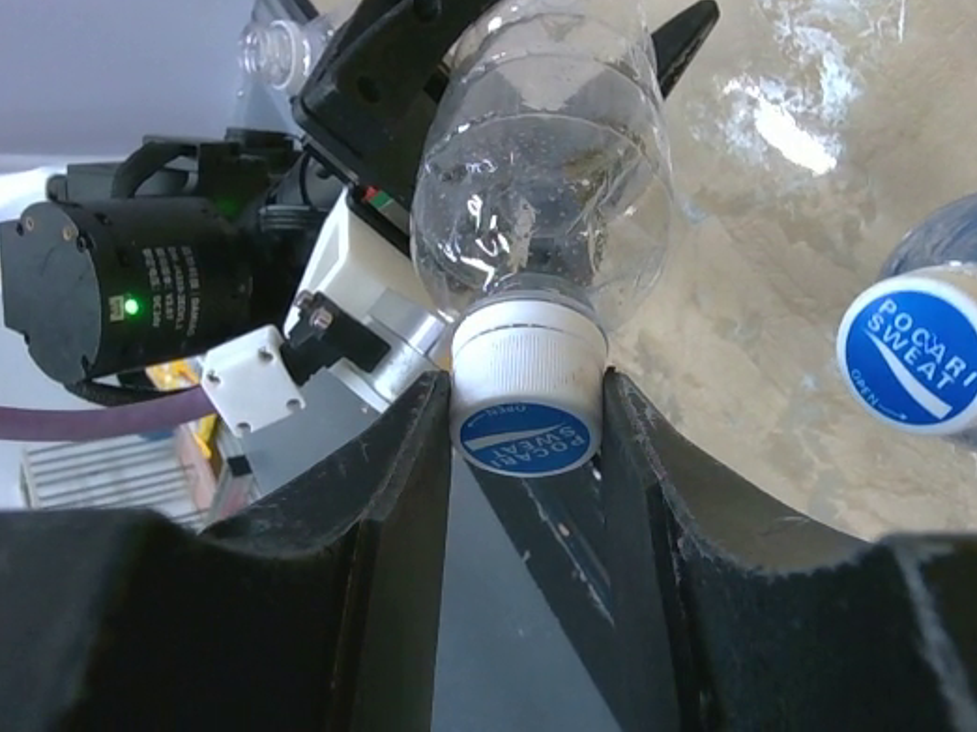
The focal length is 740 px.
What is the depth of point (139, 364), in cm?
22.1
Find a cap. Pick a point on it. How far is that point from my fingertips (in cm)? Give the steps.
Where the fingertips would meet: at (528, 382), depth ≈ 14.9 cm
Cap: at (530, 356), depth ≈ 13.3 cm
Forward = object depth - fingertip depth = 13.3 - 14.9 = -1.6 cm
Right of the fingertips ≈ 0.1 cm
Down from the fingertips ≈ -0.7 cm
Straight-line distance = sqrt(forward^2 + right^2 + down^2) = sqrt((-1.6)^2 + 0.1^2 + (-0.7)^2) = 1.7 cm
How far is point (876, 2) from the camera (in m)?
0.327
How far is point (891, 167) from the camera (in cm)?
33.0
